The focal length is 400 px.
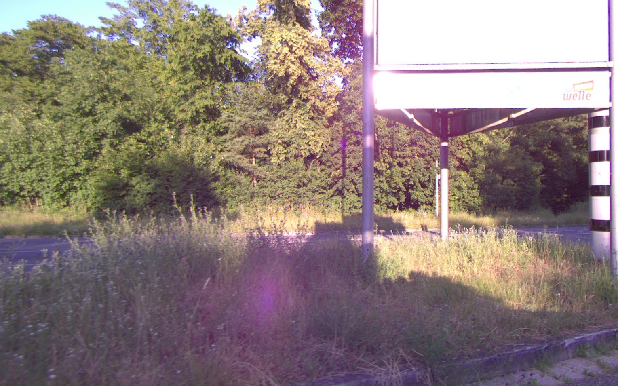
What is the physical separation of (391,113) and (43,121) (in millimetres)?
26260

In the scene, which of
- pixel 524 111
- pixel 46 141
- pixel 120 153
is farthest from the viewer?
pixel 120 153

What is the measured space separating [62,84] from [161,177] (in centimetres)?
919

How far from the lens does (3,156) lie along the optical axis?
23772 mm

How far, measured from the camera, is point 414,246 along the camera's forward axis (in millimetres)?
6866

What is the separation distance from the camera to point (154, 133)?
89.1 ft

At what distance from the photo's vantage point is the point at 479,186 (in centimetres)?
3026

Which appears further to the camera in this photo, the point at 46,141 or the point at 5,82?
the point at 5,82

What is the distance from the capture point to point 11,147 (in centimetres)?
2346

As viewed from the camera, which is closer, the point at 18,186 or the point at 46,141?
the point at 46,141

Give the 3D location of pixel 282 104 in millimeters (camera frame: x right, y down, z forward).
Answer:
(-2253, -7365, 34277)

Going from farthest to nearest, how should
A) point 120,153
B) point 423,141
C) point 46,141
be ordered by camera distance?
1. point 423,141
2. point 120,153
3. point 46,141

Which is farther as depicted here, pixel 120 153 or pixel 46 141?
pixel 120 153

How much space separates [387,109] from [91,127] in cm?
2320

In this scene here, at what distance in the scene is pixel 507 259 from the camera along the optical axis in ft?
21.2

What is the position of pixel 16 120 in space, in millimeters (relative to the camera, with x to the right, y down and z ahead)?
(-16441, -3970, 23168)

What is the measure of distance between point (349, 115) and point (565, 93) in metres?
20.8

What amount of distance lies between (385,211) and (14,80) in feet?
97.3

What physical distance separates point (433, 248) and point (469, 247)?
0.70 metres

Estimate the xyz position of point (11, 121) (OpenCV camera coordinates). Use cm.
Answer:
(-1650, -386, 2287)

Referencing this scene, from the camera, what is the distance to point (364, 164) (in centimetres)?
534

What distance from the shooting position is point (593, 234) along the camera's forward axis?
274 inches

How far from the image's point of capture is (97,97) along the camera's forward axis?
989 inches
